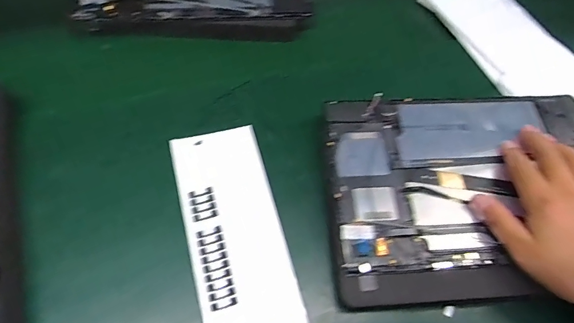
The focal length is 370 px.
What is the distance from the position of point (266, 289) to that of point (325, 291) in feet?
0.145

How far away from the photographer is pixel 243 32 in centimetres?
39.3

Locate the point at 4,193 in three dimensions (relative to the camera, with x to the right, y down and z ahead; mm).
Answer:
(-214, 24, 294)

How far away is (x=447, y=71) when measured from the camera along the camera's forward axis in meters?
0.381

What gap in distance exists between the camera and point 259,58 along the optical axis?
0.397 m

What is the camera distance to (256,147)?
0.336 metres

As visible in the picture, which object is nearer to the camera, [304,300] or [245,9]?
[304,300]

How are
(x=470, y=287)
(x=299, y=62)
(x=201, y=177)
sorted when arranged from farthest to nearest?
(x=299, y=62), (x=201, y=177), (x=470, y=287)

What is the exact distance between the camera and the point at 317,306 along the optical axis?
0.914ft

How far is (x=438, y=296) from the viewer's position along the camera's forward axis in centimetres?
27.9

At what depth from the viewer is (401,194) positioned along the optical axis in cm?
29.8

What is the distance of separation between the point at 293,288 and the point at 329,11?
329 millimetres

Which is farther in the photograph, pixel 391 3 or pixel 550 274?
pixel 391 3

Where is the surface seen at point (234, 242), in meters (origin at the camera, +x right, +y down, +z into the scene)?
(-0.041, 0.064, 0.298)

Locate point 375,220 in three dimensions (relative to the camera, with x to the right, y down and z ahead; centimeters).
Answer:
(6.8, 4.5, 28.5)

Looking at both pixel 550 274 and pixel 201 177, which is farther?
pixel 201 177

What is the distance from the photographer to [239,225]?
1.000 feet

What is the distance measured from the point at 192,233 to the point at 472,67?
0.327m

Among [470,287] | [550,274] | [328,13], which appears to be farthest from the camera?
[328,13]

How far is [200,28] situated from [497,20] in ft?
1.130

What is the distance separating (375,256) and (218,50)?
255 millimetres

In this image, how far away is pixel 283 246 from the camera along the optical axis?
0.298 meters

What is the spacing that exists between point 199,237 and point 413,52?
11.29 inches
